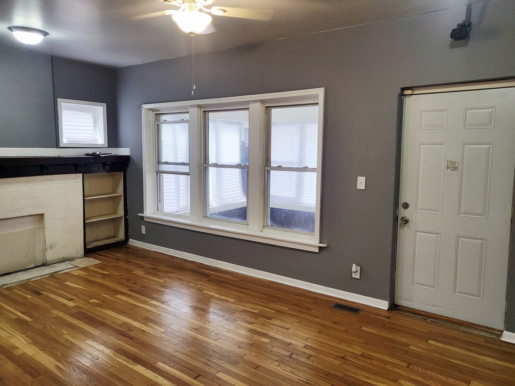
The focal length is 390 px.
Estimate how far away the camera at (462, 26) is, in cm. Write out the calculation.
Edge pixels: (471, 4), (451, 38)
Actual span ≈ 31.4 cm
Span in the image = √((471 − 451)² + (38 − 4)²) = 39 px
Distance = focal length × actual span / span in the image = 390 × 31.4 / 39 = 314.0 cm
